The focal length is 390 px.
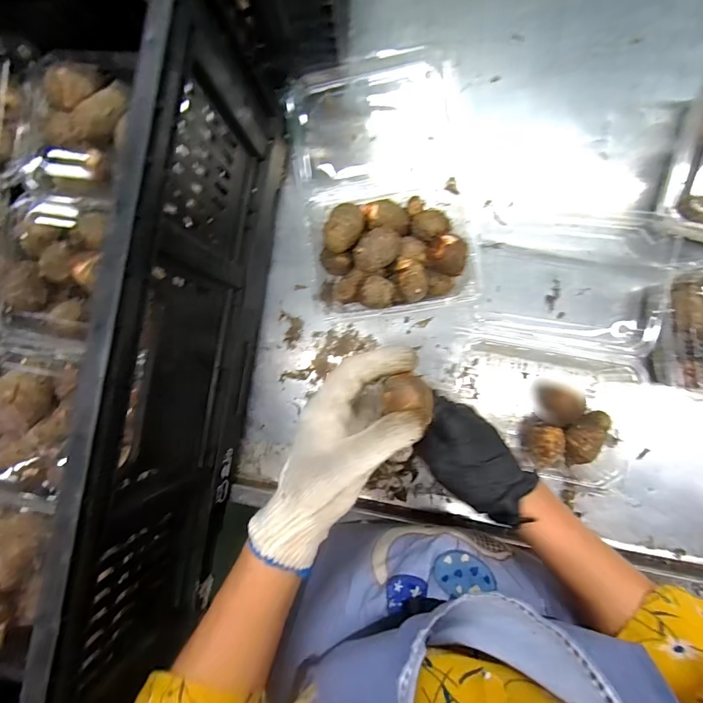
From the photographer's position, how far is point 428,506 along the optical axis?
44.3 centimetres

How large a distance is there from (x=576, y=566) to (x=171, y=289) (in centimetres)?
37.1

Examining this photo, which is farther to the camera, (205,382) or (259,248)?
(259,248)

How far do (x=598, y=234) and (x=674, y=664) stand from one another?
0.36 metres

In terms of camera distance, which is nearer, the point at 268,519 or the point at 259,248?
the point at 268,519

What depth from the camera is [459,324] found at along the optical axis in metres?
0.44

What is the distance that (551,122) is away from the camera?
430 millimetres

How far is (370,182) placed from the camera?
44.8cm

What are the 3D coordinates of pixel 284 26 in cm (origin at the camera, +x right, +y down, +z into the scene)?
(-6.4, -31.2, 37.7)

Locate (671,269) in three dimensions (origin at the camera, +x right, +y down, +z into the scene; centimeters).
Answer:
(29.6, -7.6, 36.4)

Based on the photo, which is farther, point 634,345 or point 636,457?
point 636,457

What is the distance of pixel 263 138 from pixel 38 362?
30.3 centimetres

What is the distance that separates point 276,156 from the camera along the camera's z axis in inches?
17.17

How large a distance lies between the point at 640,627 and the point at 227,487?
37.4cm

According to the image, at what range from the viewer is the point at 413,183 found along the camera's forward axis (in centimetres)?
44.9

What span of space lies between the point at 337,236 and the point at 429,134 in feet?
0.57

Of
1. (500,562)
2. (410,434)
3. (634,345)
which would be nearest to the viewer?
(410,434)

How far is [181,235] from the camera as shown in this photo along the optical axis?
0.32 meters

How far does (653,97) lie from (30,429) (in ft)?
2.26

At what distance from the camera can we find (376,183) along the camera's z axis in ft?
1.48

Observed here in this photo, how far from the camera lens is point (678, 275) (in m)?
0.35

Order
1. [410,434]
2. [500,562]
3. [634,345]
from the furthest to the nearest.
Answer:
[634,345] > [500,562] > [410,434]

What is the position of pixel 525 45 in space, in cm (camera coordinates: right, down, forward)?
(19.3, -33.9, 43.5)
